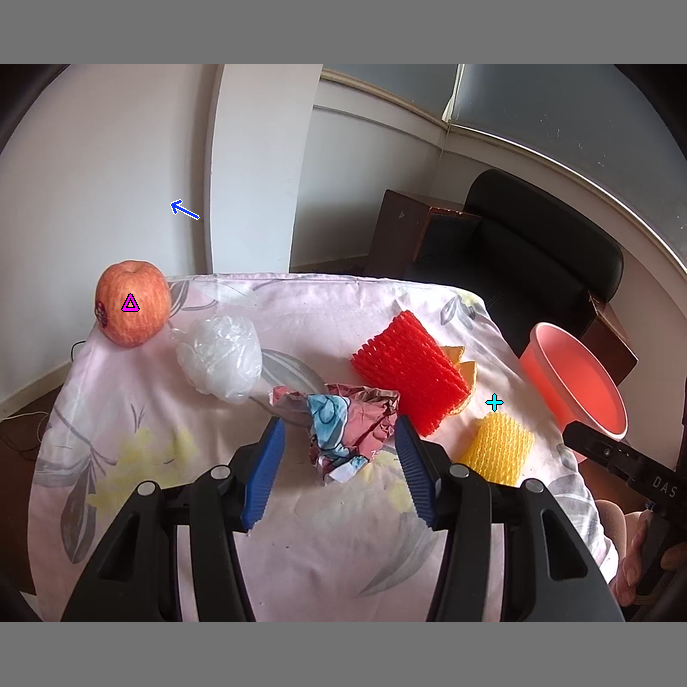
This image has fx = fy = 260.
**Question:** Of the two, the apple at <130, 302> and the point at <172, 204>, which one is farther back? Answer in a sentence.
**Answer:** That's the point at <172, 204>.

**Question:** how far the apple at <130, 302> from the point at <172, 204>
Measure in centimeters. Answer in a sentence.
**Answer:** My estimate is 63.6cm.

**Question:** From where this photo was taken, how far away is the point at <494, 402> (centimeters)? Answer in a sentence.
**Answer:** It's roughly 24.0cm from the lens.

